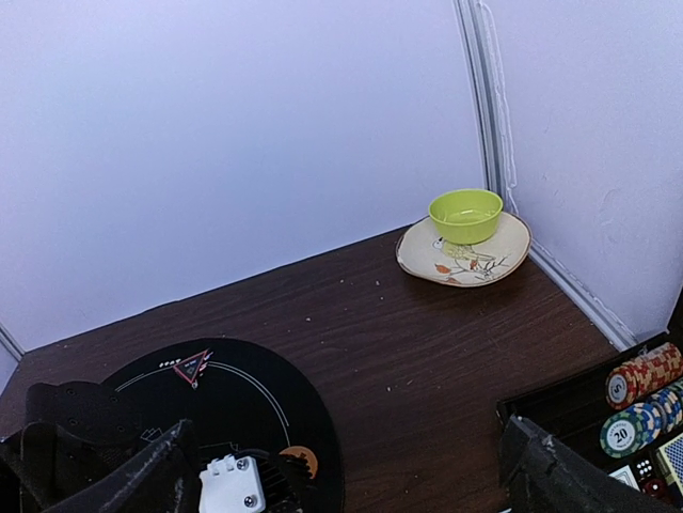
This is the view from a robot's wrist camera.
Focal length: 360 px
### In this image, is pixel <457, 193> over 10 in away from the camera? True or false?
true

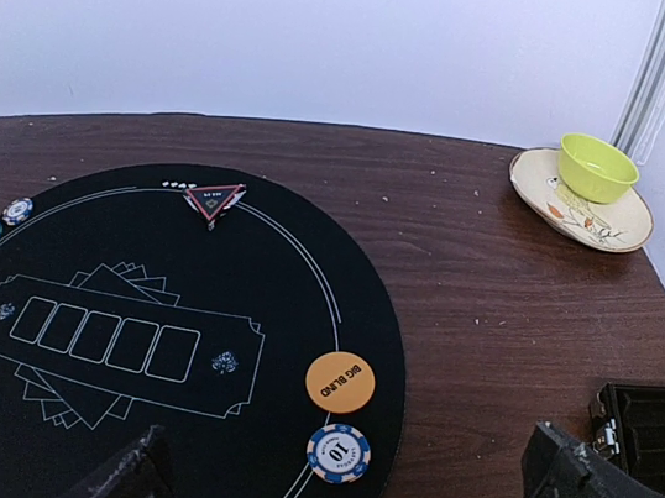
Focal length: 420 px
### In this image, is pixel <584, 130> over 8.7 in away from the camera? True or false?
true

